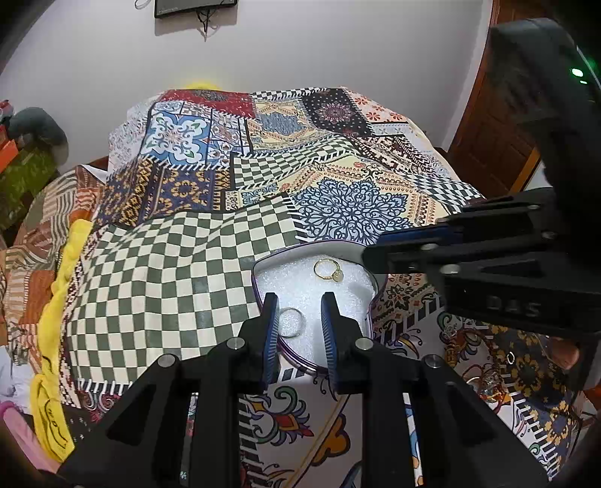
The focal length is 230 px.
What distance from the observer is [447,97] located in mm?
1371

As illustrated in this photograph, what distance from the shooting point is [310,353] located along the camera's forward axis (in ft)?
0.445

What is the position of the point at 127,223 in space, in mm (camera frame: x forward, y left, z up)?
(229, 218, 23)

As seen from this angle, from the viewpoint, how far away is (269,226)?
0.731 ft

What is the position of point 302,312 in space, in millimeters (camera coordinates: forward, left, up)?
(157, -1, -50)

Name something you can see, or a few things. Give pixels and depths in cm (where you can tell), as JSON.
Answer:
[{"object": "silver ring", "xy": [291, 322]}, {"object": "patchwork bedspread", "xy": [180, 285], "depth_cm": 17.6}, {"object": "purple-rimmed box", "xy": [370, 300], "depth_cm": 15.6}, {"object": "gold ring", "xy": [328, 270]}]

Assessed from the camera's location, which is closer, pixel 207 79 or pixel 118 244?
pixel 118 244

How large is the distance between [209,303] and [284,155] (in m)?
0.299

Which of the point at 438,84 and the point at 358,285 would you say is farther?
the point at 438,84

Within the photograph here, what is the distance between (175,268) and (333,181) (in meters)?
0.206

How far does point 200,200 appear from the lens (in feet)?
0.897

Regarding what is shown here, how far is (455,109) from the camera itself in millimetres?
1478

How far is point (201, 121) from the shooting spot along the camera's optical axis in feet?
1.218

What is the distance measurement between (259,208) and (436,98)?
1.942 metres

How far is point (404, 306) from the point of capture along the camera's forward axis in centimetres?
16.5

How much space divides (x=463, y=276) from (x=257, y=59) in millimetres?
1322

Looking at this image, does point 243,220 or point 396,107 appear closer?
point 243,220

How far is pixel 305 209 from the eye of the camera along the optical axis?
0.235 meters
